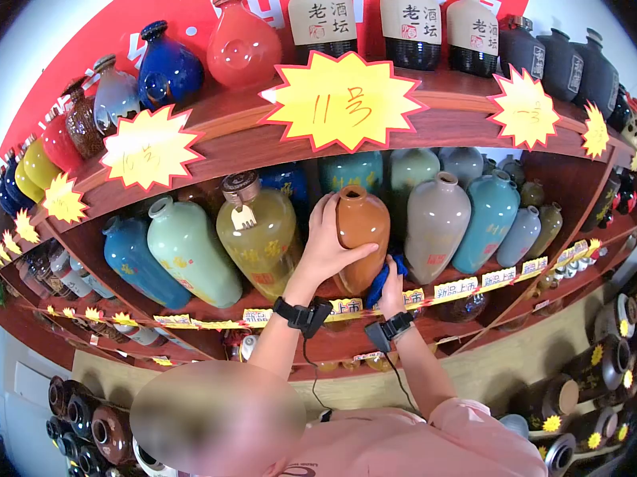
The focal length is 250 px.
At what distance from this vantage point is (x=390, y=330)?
1.465ft

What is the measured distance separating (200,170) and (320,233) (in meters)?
0.196

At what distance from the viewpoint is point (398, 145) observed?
0.240m

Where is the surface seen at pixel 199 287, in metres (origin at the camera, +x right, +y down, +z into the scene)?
(-0.261, 0.108, 0.488)

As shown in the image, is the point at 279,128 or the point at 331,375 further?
the point at 331,375

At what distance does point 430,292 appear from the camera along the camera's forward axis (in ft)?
1.823

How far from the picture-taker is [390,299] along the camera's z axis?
0.459m

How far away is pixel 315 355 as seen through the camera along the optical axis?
105.4cm

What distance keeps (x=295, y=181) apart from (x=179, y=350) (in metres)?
1.009

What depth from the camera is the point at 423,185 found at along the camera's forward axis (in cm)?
40.3

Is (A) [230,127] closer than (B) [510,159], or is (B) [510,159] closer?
(A) [230,127]

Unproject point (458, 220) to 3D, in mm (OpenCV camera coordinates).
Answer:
(254, -34, 392)

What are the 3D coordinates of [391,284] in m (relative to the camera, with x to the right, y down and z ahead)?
(0.145, 0.091, 0.463)

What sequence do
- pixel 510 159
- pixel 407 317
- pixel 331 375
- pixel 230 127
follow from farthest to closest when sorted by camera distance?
pixel 331 375
pixel 510 159
pixel 407 317
pixel 230 127

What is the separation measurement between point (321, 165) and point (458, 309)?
2.422 ft

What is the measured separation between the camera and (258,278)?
448mm

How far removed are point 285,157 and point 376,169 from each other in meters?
0.288

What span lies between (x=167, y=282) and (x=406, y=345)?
1.805 feet

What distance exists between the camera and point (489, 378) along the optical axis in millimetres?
1188

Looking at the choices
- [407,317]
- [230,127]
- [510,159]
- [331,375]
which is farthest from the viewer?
[331,375]

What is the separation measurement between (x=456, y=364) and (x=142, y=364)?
2411 mm

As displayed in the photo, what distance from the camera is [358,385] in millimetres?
1217
